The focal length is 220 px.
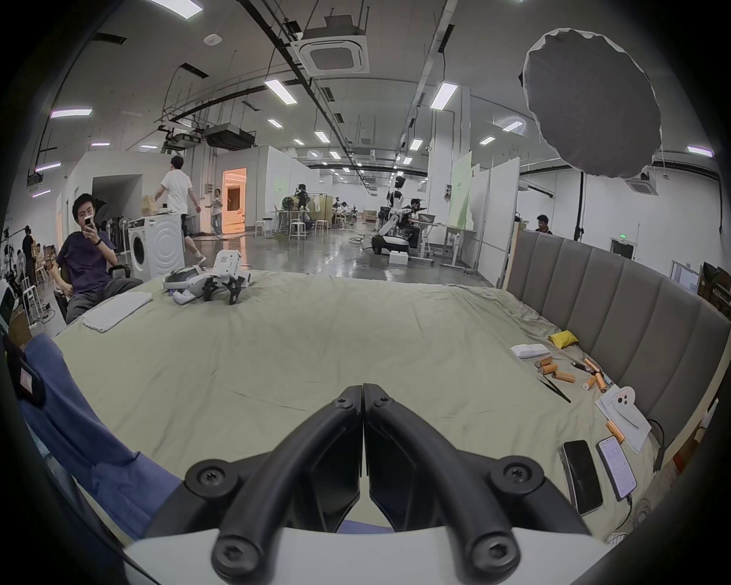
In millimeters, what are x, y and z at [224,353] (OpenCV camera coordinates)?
(-337, 143, 434)

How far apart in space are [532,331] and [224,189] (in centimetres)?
808.1

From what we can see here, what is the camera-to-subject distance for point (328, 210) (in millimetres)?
6305

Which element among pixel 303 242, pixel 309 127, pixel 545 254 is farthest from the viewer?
pixel 309 127

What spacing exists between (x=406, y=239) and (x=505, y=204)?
1.932m

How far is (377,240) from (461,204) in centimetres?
168.3

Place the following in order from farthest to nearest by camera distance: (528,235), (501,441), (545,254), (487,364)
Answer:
1. (528,235)
2. (545,254)
3. (487,364)
4. (501,441)

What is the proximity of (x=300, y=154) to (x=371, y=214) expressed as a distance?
3356mm

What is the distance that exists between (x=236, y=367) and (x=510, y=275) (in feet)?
4.016

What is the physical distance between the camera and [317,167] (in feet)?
20.426

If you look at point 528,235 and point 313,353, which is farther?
point 528,235

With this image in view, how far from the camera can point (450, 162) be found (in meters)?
4.779

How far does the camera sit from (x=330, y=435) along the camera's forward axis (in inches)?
2.54

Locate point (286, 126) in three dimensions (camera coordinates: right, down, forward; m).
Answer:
(-2.562, -5.411, 5.347)

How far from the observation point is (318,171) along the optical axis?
637.8 cm

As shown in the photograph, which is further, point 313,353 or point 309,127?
point 309,127

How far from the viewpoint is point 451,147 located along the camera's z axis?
4648 mm

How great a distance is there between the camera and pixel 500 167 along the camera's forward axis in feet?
7.581

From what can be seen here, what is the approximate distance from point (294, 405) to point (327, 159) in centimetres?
774.4

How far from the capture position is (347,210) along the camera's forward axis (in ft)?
21.278

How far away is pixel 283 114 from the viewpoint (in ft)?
15.800

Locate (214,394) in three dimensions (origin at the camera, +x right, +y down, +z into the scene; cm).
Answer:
(-28.7, 19.2, 31.5)

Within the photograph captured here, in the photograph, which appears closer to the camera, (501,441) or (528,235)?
(501,441)
